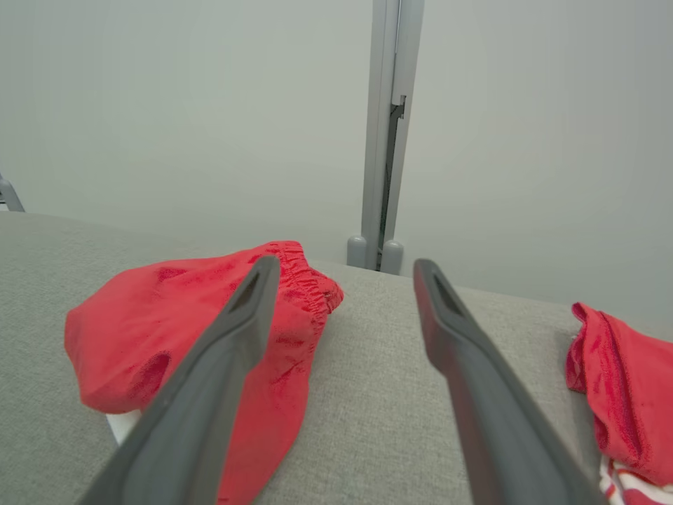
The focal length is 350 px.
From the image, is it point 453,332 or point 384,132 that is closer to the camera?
point 453,332

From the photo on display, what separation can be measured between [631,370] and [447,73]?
1.416 ft

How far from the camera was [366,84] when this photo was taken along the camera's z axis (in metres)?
0.522

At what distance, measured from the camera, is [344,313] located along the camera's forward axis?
0.314 metres

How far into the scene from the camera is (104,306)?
197 mm

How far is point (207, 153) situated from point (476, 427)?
704mm

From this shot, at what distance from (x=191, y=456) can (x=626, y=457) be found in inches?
9.37

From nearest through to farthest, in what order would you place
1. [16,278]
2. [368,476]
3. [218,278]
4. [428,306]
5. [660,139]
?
[428,306] → [368,476] → [218,278] → [16,278] → [660,139]

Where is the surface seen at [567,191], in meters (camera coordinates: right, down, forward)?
(0.361, -0.096, 0.512)

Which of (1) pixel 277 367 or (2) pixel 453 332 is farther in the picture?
(1) pixel 277 367

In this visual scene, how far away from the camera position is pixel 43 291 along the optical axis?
33.3 centimetres

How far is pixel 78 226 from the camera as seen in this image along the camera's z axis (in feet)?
1.540

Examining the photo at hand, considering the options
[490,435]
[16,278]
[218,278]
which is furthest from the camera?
[16,278]

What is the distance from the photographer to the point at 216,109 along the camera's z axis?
24.34 inches

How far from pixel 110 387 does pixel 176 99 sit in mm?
625

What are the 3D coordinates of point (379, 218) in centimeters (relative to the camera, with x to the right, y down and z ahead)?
(8.1, -6.5, 63.8)

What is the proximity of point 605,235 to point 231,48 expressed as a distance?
2.231ft

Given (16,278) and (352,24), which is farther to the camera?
(352,24)

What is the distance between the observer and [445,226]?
60.5cm

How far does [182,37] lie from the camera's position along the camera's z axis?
56.7 cm

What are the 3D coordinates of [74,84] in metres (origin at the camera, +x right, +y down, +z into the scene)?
(-0.523, -0.336, 0.679)

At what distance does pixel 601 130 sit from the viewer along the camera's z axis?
457 millimetres

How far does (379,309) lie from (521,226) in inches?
14.84
